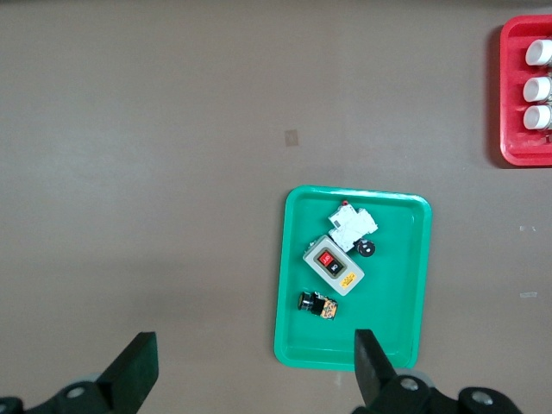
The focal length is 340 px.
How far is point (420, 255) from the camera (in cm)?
60.5
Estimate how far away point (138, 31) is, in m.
0.61
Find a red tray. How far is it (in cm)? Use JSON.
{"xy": [523, 147], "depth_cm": 61.4}
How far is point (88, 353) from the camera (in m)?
0.63
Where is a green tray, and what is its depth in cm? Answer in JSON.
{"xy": [384, 304], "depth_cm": 62.7}
